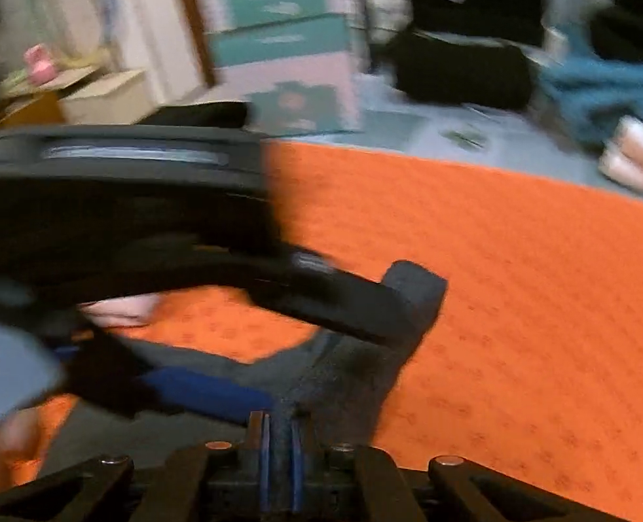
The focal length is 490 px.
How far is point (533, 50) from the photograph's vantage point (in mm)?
788

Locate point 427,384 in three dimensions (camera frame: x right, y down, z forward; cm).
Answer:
(7.2, 8.1, 31.1)

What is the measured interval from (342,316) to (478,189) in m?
0.377

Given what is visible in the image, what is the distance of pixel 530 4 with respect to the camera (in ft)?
2.507

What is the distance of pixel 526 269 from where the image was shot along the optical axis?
37.7 cm

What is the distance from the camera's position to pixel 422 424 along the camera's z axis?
0.289m

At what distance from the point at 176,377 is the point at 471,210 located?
1.092 ft

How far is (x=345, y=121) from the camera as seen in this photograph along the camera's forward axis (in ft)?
1.910

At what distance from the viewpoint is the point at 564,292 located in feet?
1.157

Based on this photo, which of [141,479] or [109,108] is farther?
[109,108]

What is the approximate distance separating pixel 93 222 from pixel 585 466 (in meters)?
0.291

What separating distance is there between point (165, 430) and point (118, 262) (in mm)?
220

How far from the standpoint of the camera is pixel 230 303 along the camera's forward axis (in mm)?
393

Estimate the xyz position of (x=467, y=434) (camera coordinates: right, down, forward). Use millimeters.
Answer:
(93, 106, 279)

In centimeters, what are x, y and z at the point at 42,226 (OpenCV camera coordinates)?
(-6.4, -0.9, 9.9)

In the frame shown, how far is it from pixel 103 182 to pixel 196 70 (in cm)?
319.3

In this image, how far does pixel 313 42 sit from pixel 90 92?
2.545 m

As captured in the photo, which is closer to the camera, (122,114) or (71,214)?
(71,214)

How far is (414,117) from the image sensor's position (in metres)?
0.604

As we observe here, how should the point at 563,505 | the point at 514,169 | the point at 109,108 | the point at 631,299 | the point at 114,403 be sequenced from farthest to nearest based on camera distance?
1. the point at 109,108
2. the point at 514,169
3. the point at 631,299
4. the point at 114,403
5. the point at 563,505

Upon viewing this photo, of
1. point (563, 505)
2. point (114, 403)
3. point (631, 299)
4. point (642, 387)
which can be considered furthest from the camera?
point (631, 299)

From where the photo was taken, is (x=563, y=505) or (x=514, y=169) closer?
(x=563, y=505)

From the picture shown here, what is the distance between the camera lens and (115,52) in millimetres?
2669
